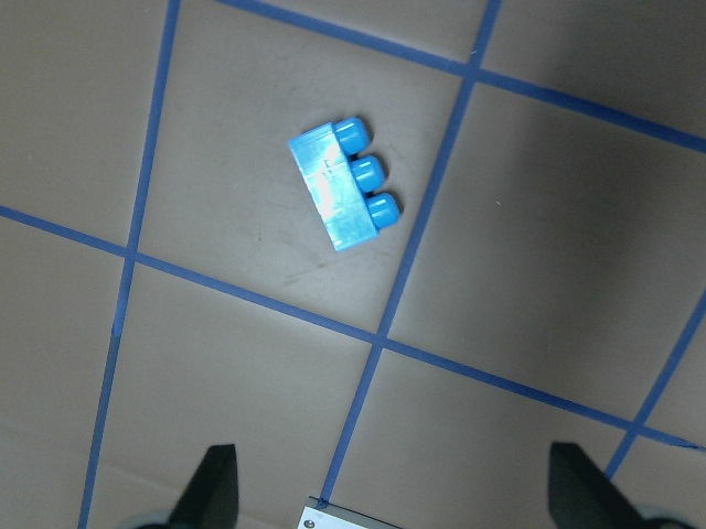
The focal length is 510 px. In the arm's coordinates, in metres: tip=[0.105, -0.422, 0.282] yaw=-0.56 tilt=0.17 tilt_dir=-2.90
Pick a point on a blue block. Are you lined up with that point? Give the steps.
Blue block: at (342, 182)
Spot straight below the gripper: (411, 256)
Error right in the picture ≈ -0.053 m
Error up in the picture ≈ 0.066 m
Picture right, in the arm's axes = (cos(yaw), sin(yaw)) = (cos(-0.56), sin(-0.56)) = (0.847, -0.531)
Picture up, in the arm's axes = (-sin(yaw), cos(yaw)) = (0.531, 0.847)
Move = error right × picture right + error up × picture up = -0.053 × (0.847, -0.531) + 0.066 × (0.531, 0.847) = (-0.010, 0.084) m
Target = tip + move = (0.105, -0.422) + (-0.010, 0.084) = (0.095, -0.338) m
Length of the move = √((-0.010)² + 0.084²) = 0.085 m
Lined up (within 0.02 m)? 0.085 ≥ 0.02, so no
